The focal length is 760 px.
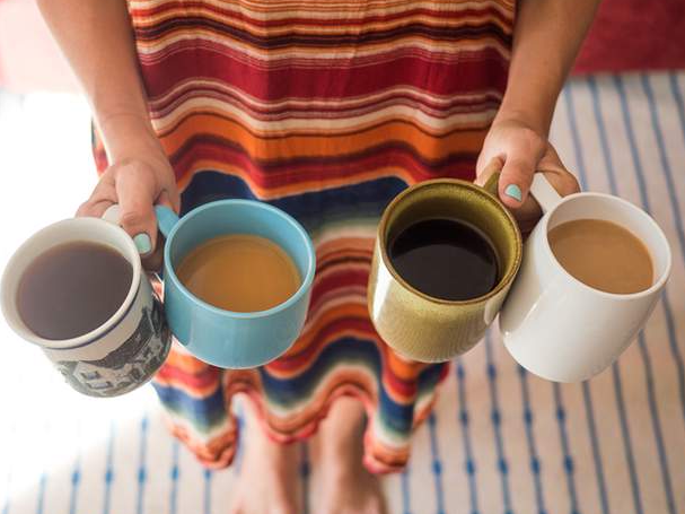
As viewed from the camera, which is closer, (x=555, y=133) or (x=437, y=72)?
(x=437, y=72)

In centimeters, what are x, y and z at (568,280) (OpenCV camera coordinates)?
(15, 2, 52)

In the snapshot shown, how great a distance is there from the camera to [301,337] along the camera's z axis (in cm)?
93

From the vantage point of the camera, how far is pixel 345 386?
3.68 ft

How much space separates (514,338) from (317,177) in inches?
9.8

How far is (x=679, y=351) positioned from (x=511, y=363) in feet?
0.96

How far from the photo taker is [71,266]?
1.84 feet

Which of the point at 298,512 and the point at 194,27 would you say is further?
the point at 298,512

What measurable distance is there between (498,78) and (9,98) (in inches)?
46.7

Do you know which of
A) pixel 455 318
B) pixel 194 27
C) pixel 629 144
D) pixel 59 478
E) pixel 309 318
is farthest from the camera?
pixel 629 144

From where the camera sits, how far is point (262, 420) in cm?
117

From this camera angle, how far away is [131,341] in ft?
1.73

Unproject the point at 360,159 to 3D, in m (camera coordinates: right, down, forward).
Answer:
(0.02, -0.09, 0.72)

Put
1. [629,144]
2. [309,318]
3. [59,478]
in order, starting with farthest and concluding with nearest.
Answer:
1. [629,144]
2. [59,478]
3. [309,318]

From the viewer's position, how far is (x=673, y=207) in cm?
146

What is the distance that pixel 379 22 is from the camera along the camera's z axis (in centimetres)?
59

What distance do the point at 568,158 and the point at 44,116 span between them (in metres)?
1.06

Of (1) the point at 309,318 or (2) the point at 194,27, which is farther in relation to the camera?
(1) the point at 309,318

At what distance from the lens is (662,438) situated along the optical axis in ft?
4.21

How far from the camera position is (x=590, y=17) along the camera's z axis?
693 millimetres

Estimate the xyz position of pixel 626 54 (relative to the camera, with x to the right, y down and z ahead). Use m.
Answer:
(0.57, -0.40, 1.51)

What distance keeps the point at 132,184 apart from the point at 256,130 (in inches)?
5.6

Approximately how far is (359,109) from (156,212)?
0.21 meters
